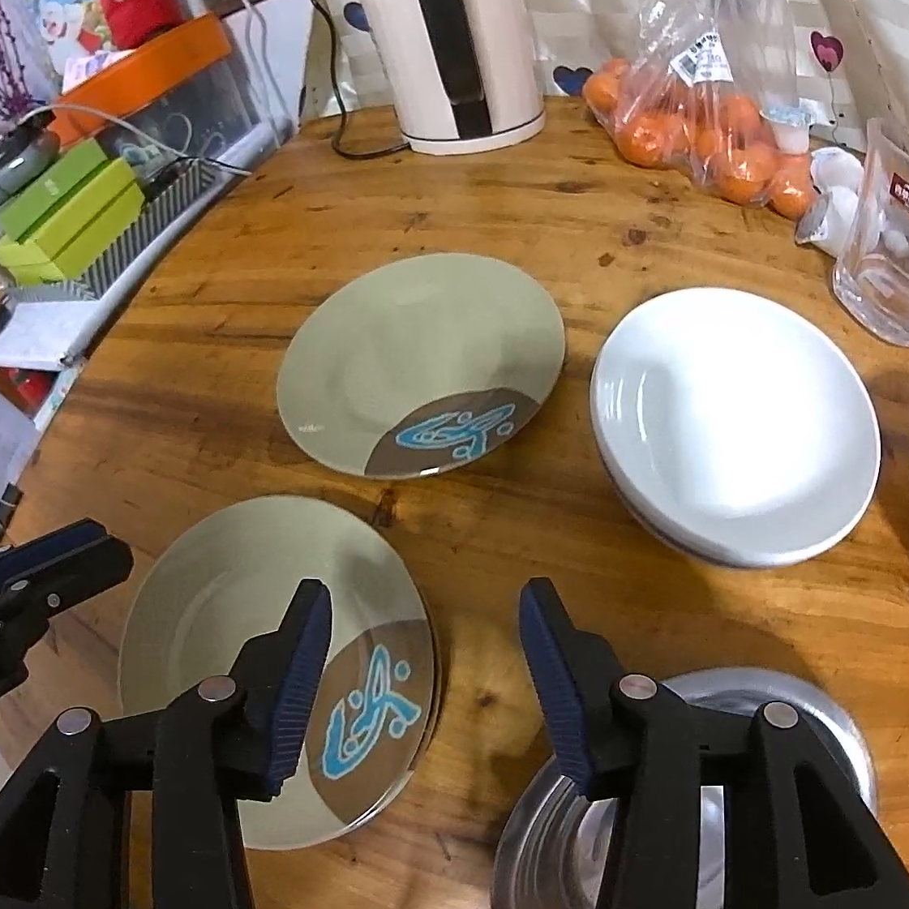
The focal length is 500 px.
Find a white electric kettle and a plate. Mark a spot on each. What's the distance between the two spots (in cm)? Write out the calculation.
White electric kettle: at (451, 111), depth ≈ 35.1 cm
Plate: at (419, 366), depth ≈ 25.2 cm
Gap in the image plane ≈ 25.4 cm
Depth gap = 35.1 − 25.2 = 9.9 cm
Total distance = √(gap in the image plane² + depth gap²) = √(25.4² + 9.9²) = 27.3 cm
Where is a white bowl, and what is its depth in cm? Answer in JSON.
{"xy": [735, 426], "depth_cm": 17.1}
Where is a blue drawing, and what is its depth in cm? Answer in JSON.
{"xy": [379, 704], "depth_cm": 16.4}
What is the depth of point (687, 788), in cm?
5.0
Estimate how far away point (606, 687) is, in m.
0.077
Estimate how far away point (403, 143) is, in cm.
42.7
